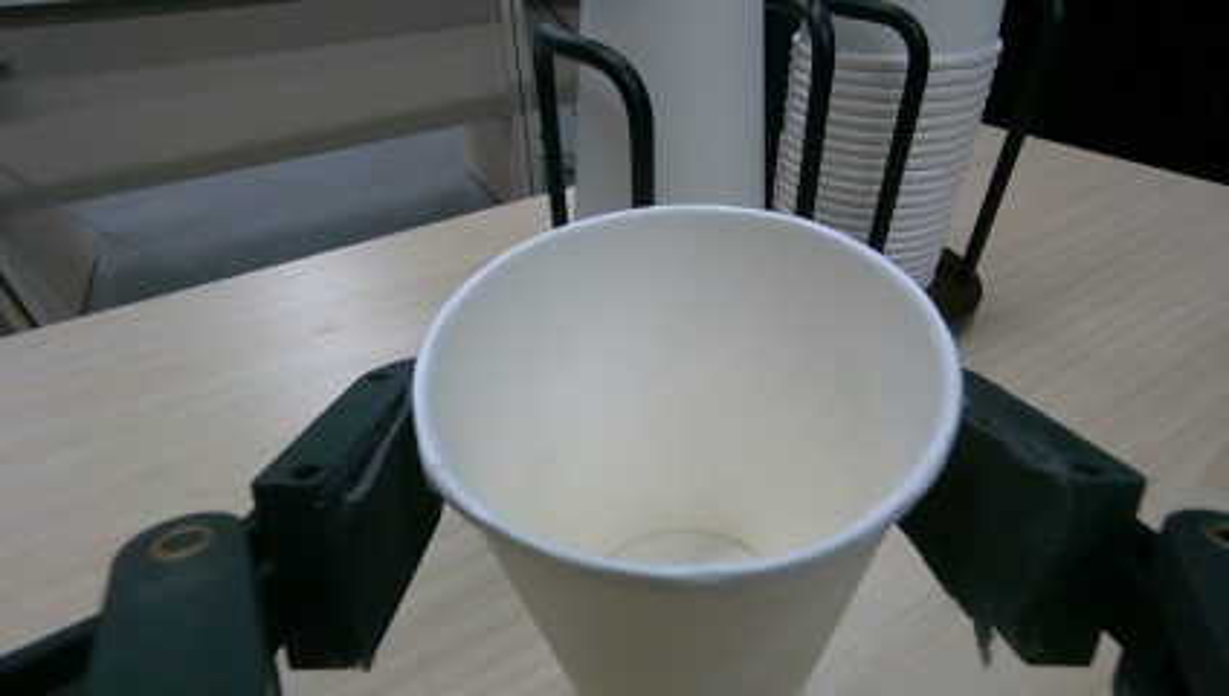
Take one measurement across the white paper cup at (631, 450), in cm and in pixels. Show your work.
Physical size ≈ 5.4 cm
Edges: (421, 450), (946, 450)
Size in the image = 946 - 421 = 525 px
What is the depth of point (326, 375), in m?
0.26
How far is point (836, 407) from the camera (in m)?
0.09
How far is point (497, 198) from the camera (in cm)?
197.8
